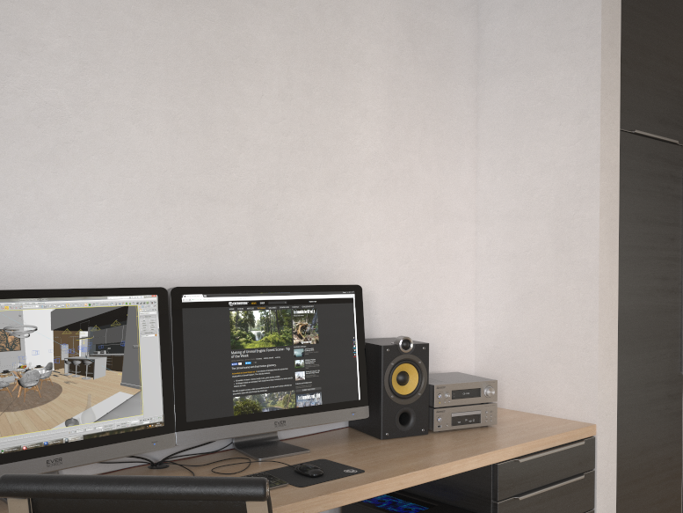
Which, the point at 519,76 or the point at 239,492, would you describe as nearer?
the point at 239,492

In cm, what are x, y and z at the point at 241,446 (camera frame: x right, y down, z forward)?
(-33, 62, 254)

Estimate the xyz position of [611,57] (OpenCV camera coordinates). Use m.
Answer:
(1.05, -0.78, 3.02)

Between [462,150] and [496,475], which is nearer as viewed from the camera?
[496,475]

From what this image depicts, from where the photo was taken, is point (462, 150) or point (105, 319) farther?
point (462, 150)

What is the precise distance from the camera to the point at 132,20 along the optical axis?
7.65 feet

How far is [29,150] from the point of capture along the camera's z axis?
2131mm

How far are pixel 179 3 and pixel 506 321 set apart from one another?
5.91 feet

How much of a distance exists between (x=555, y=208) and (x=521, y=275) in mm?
317

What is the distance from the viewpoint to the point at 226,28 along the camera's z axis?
255 cm

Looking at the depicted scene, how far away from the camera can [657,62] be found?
10.8ft

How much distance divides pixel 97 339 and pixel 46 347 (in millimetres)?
141

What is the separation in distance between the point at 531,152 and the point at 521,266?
470 millimetres

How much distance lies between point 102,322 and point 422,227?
4.78ft

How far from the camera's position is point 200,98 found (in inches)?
97.7

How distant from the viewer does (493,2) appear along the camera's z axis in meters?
3.35

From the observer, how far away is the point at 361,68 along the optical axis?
2946mm

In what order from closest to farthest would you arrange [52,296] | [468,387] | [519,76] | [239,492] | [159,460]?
[239,492] → [52,296] → [159,460] → [468,387] → [519,76]

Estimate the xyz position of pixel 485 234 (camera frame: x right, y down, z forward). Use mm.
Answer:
(626, -95, 3365)

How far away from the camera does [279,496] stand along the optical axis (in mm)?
2029

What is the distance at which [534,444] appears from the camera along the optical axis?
8.78ft

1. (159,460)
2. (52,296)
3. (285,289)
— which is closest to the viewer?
(52,296)

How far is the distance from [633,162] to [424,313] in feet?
3.46
